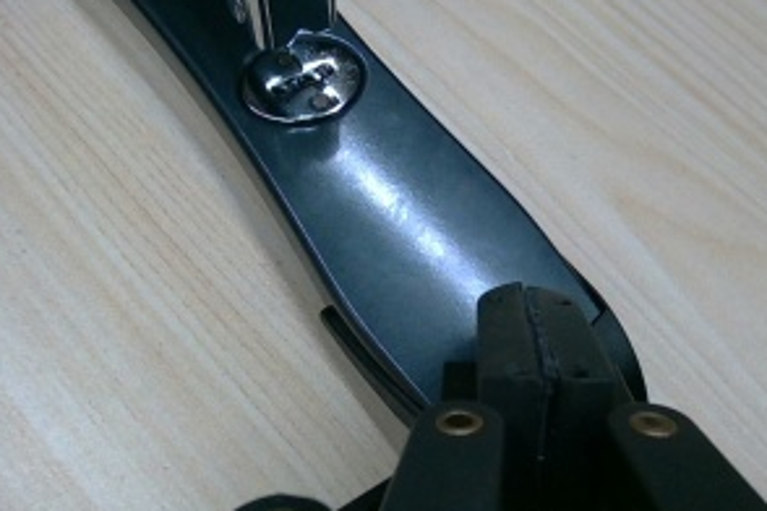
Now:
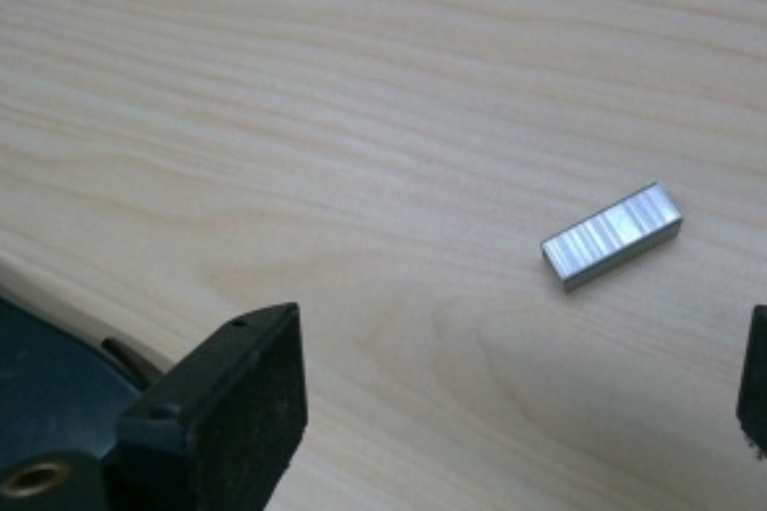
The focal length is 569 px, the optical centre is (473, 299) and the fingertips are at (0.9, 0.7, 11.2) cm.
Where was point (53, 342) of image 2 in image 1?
[469, 167]
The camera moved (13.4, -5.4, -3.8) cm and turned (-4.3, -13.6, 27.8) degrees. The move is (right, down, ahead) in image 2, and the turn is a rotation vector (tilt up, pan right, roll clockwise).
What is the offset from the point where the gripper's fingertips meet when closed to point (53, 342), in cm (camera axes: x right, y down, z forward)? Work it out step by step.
Same point in image 1: (469, 167)
Lens distortion: small
Corrected for the turn = (469, 167) rotated by (4.3, 13.6, -27.8) degrees = (528, 106)
Shift in x = 528 - 53 = 475 px
Pixels from centre = 528 - 473 = 55 px
Depth = (focal length * move right - pixels from centre * move ahead) / shift = (569 * 13.4 - 55 * (-3.8)) / 475 = (7624.6 - (-209)) / 475 = 7833.6 / 475 = 16.5 cm
Right of the camera = (x - centre x) * depth / focal length = (53 - 473) * 16.5 / 569 = -12.2 cm
Down from the camera = (y - centre y) * depth / focal length = (342 - 299) * 16.5 / 569 = 1.2 cm
From the fingertips = (right, down, depth) - fingertips = (-12.2, 1.2, 16.5) - (0.9, 0.7, 11.2) = (-13.1, 0.5, 5.3) cm
Between the fingers? no
